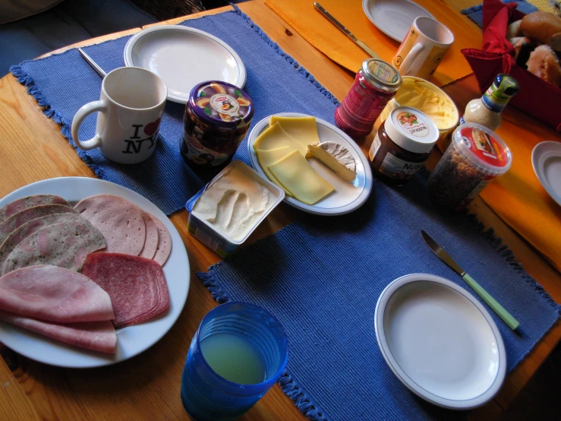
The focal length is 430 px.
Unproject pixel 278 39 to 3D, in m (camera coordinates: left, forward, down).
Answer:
(0.00, 1.17, -0.47)

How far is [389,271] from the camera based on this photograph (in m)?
0.80

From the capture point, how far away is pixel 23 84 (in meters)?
0.82

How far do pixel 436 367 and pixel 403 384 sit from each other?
0.24 ft

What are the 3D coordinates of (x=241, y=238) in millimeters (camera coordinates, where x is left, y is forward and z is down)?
(63, 686, 45)

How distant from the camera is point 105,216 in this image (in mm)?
644

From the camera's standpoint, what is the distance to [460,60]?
4.44 ft

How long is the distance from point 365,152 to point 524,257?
410 millimetres

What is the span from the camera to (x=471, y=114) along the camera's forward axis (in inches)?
38.7

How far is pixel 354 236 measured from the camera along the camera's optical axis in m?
0.84

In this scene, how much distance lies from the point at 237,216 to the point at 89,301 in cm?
26

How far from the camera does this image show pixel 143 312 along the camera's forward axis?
577 mm

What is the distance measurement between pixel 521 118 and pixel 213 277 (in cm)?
103

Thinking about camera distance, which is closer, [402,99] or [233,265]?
[233,265]

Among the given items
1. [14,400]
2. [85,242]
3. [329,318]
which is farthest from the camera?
[329,318]

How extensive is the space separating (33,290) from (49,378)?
4.3 inches

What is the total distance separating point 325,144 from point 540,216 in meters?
0.53

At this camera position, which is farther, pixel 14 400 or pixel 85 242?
pixel 85 242

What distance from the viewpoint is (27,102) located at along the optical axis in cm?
80

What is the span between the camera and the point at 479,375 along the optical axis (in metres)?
0.70

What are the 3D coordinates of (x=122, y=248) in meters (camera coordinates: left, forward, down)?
(0.23, 0.62, 0.05)

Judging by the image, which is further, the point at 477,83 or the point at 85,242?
the point at 477,83

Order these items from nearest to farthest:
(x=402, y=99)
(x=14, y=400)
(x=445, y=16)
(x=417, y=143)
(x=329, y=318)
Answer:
1. (x=14, y=400)
2. (x=329, y=318)
3. (x=417, y=143)
4. (x=402, y=99)
5. (x=445, y=16)
